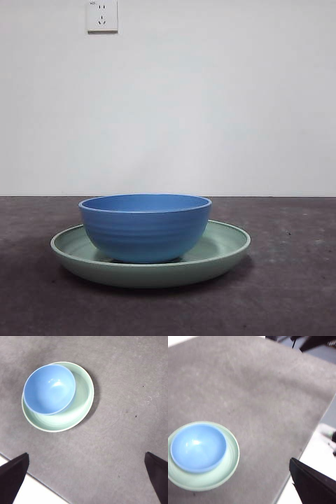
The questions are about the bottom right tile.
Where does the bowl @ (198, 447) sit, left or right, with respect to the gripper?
left
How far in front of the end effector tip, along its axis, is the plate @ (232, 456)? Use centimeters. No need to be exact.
28
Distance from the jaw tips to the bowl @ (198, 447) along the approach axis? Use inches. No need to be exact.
12
